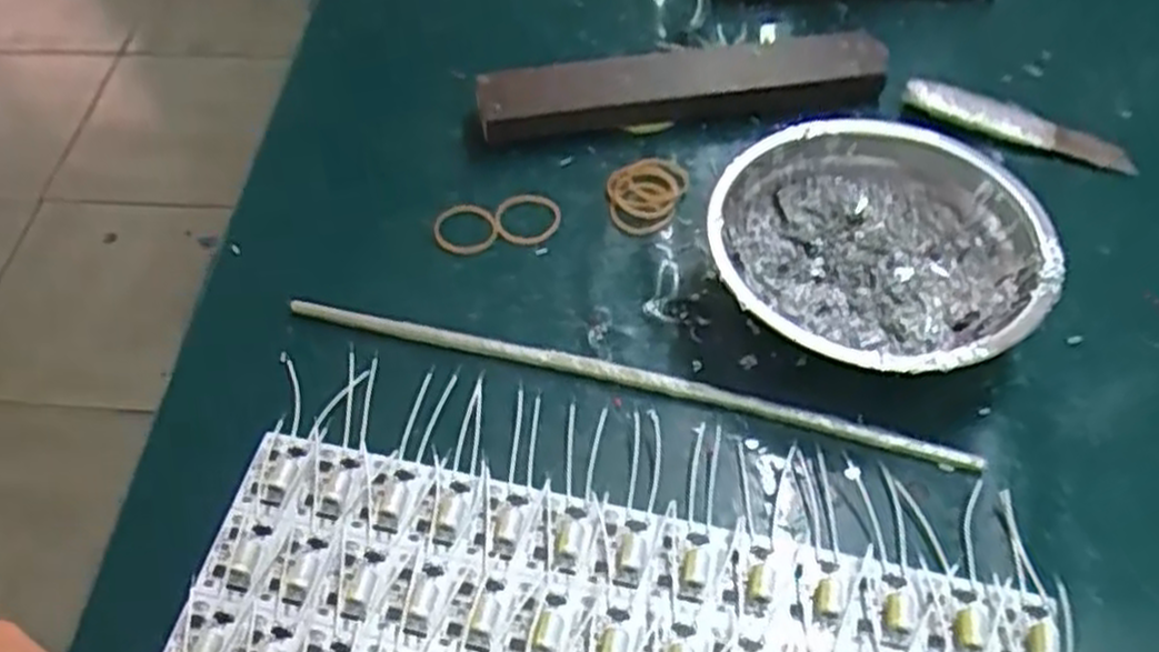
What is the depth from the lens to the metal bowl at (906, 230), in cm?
35.6
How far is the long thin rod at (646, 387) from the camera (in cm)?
35.4
